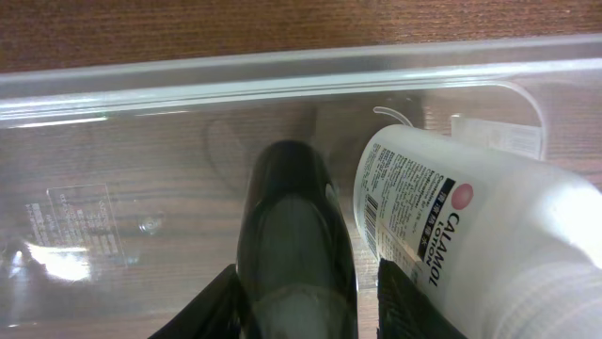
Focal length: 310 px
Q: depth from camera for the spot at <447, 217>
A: 2.9 inches
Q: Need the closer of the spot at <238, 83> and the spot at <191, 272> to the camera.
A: the spot at <238, 83>
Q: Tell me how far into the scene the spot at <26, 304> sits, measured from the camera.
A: 6.8 inches
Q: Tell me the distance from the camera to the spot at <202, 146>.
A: 6.1 inches
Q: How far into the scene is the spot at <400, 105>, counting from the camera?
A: 6.0 inches
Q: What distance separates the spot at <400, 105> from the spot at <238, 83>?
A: 3.2 inches
